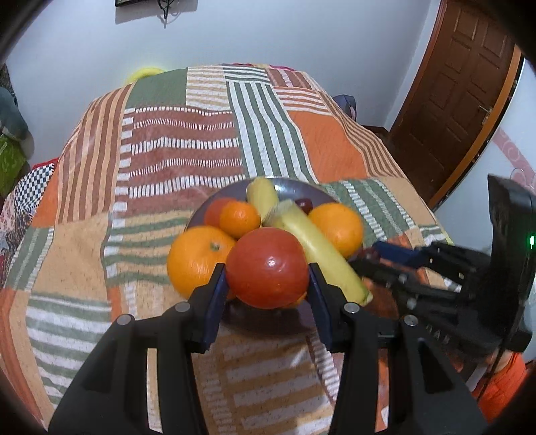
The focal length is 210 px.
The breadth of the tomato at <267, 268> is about 4 centimeters.
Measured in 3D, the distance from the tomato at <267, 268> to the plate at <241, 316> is 10 centimeters.
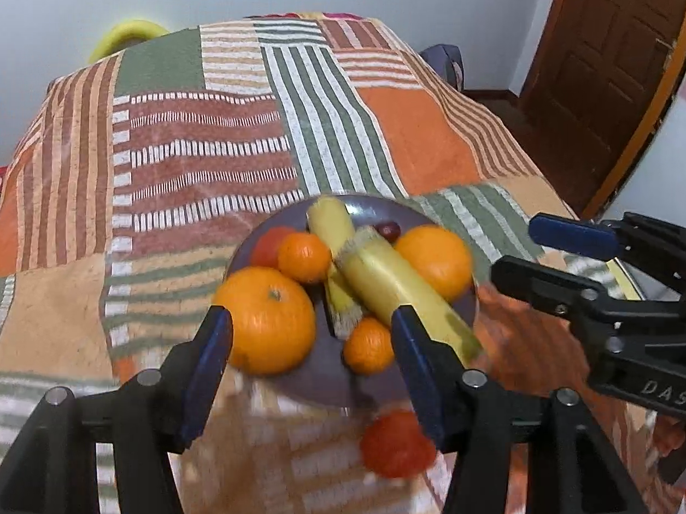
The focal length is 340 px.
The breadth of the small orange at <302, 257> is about 3 centimeters.
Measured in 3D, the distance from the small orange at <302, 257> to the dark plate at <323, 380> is 8 centimeters.
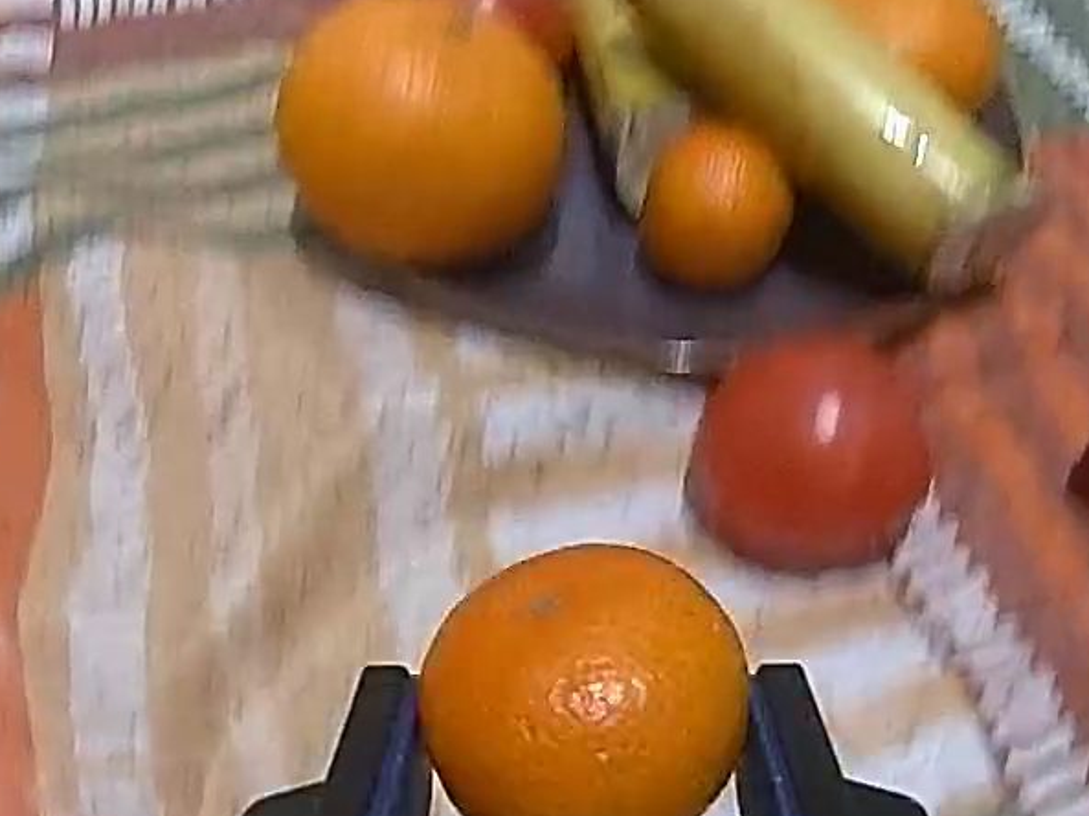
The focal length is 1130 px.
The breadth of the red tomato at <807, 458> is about 4 centimeters.
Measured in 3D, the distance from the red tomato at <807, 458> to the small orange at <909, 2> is 14 centimeters.
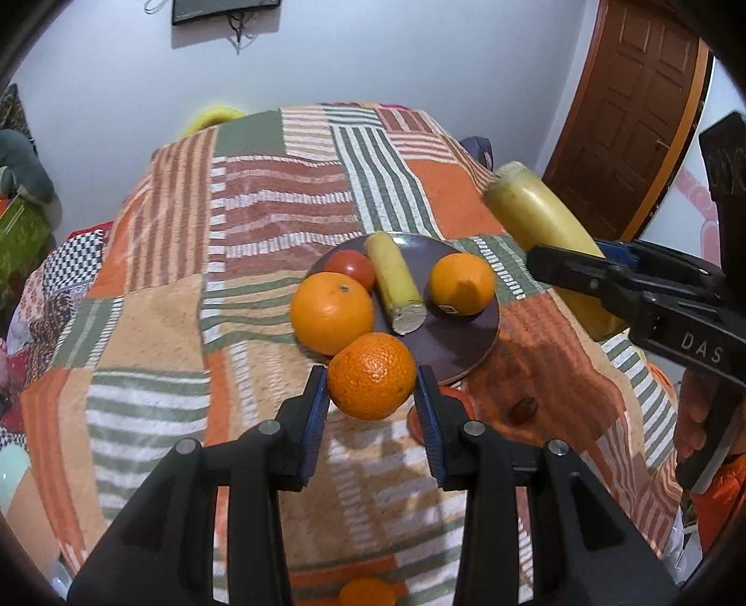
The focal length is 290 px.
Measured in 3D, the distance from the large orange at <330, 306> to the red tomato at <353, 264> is 7 centimeters.
